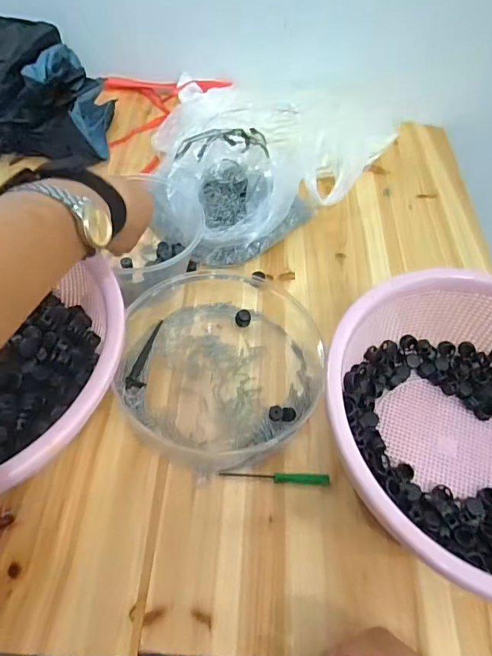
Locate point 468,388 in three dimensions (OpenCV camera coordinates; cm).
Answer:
(23.1, 6.3, 45.7)

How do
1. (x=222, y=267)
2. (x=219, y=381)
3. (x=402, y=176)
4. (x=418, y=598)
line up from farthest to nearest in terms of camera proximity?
1. (x=402, y=176)
2. (x=222, y=267)
3. (x=219, y=381)
4. (x=418, y=598)

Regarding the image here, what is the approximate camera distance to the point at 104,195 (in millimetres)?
326

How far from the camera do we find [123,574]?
13.82 inches

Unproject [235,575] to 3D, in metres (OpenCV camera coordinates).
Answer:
(-0.009, 0.200, 0.354)

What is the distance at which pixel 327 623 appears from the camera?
1.117ft

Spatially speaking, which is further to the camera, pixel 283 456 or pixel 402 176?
pixel 402 176

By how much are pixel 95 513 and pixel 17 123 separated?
0.536 m

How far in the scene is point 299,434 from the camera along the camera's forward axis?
425 mm

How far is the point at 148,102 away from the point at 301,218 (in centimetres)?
34.7

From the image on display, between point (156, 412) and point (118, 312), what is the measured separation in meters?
0.112

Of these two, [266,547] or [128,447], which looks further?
[128,447]

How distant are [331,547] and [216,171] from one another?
1.515 feet

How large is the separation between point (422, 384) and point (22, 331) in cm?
40.1

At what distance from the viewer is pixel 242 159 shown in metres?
0.592

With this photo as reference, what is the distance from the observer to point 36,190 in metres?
0.289

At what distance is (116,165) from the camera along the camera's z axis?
0.646m

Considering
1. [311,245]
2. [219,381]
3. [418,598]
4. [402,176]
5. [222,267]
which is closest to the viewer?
[418,598]

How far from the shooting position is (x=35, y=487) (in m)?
0.383

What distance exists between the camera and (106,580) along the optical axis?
0.348m

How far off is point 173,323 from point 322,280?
0.192m

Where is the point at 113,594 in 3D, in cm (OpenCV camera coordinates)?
(-10.4, 20.9, 34.3)

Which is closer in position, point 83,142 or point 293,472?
point 293,472
